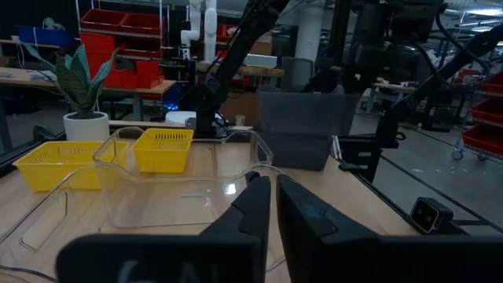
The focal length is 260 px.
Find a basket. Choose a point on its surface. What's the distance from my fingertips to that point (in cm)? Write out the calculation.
Where the fingertips would meet: pixel (276, 188), depth ≈ 11.0 cm
Basket: pixel (167, 153), depth ≈ 54.6 cm
Ahead = object depth - fingertip depth = 54.6 - 11.0 = 43.6 cm
Right of the fingertips ≈ -19.5 cm
Down from the fingertips ≈ 0.2 cm
Straight-line distance = √(ahead² + right² + down²) = √(43.6² + (-19.5)² + 0.2²) = 47.8 cm
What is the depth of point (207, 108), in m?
0.739
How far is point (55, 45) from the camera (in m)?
3.417
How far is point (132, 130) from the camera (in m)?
0.754
